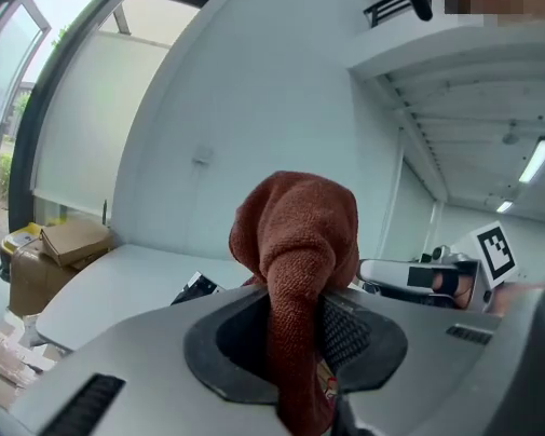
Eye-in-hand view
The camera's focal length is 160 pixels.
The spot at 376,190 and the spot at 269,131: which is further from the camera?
The spot at 376,190
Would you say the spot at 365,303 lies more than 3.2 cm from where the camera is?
Yes
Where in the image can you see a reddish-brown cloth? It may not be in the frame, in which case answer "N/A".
297,233
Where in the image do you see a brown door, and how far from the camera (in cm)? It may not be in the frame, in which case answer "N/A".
N/A
